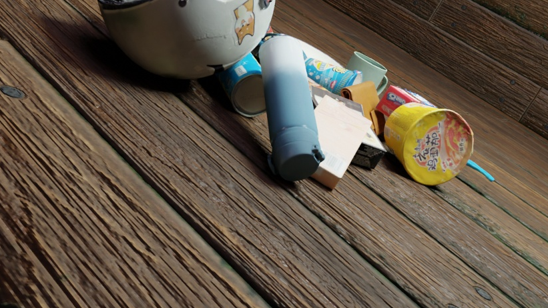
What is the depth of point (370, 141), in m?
0.966
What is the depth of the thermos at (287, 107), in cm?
81.1
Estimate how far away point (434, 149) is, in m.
1.042
